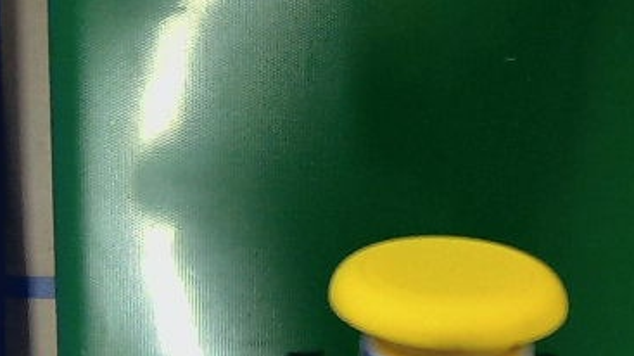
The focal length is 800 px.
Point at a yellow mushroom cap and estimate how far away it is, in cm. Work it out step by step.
Position in the image: (448, 299)
Opposite edges: (330, 302), (567, 302)
Size in pixels = 567 − 330 = 237 px
True size ≈ 4.3 cm
Distance = focal length × true size ÷ size in pixels = 800 × 4.3 ÷ 237 = 14.5 cm
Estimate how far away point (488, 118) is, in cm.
26.7
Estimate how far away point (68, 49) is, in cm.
26.2
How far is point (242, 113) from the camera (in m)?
0.266
